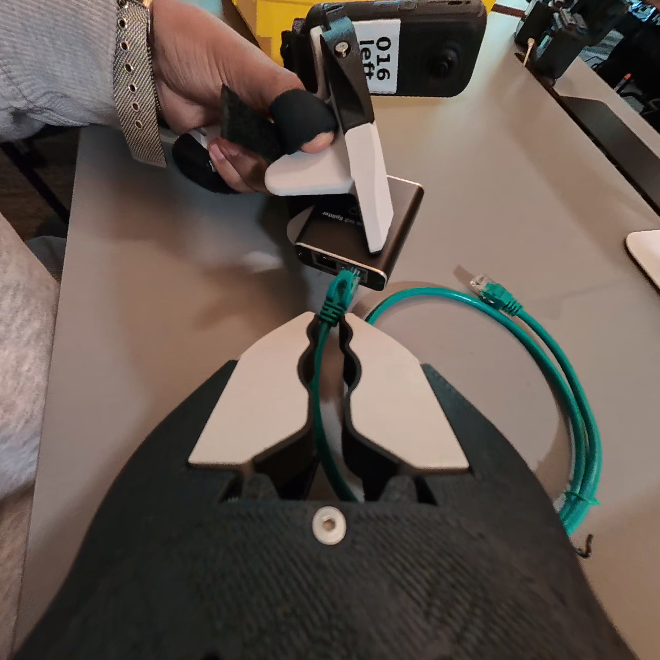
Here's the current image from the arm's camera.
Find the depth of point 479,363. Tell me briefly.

Around 196mm.

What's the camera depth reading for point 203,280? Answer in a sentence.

Its depth is about 181mm.

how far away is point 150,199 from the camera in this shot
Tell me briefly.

Close to 199mm.

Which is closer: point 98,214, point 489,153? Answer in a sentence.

It's point 98,214.

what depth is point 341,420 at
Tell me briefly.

Roughly 161mm.

